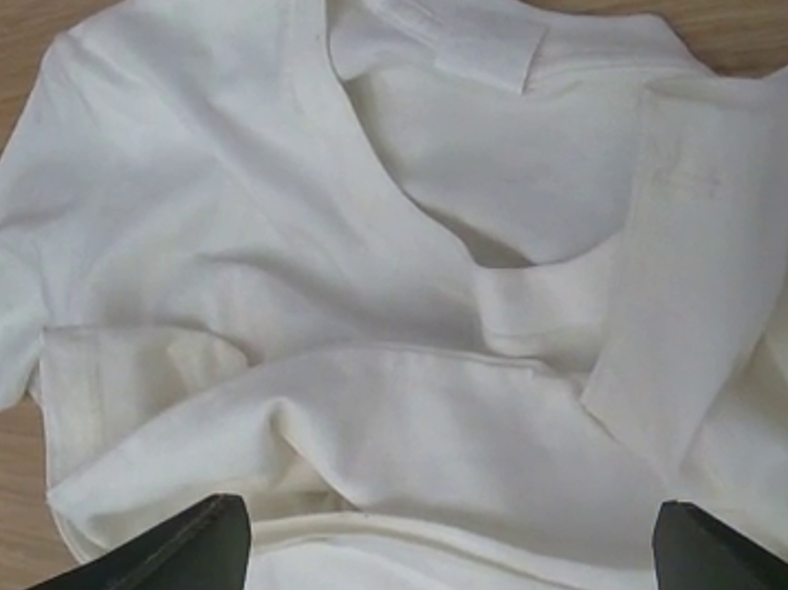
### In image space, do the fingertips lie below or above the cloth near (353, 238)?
The fingertips appear below the cloth near (353, 238) in the image.

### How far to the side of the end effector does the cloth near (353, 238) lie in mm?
38 millimetres left, roughly.

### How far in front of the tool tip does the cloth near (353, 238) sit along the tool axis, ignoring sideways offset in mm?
About 170 millimetres along the axis.

